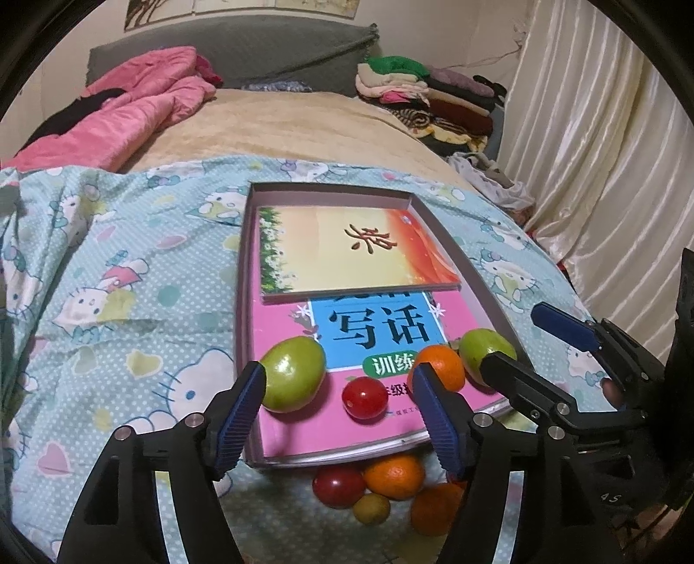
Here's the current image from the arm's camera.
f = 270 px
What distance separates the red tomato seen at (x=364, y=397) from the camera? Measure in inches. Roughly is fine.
6 inches, roughly.
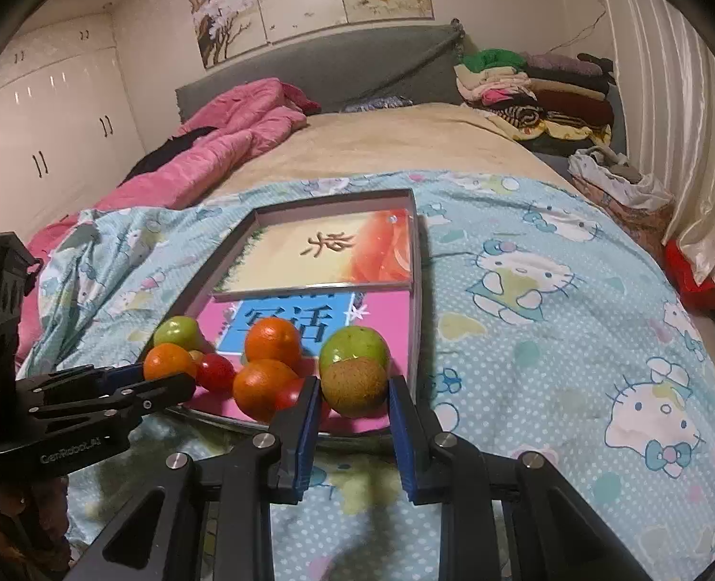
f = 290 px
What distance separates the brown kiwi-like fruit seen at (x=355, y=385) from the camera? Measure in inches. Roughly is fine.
4 inches, roughly.
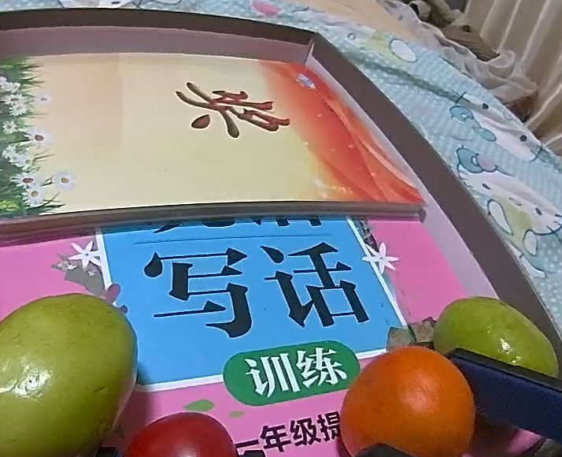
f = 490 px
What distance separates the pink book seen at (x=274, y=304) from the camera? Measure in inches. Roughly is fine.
7 inches, roughly.
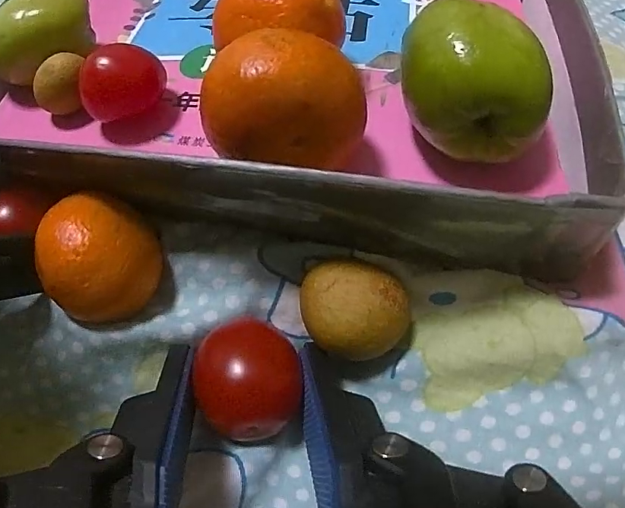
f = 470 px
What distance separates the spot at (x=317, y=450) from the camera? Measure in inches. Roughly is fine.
4 inches, roughly.
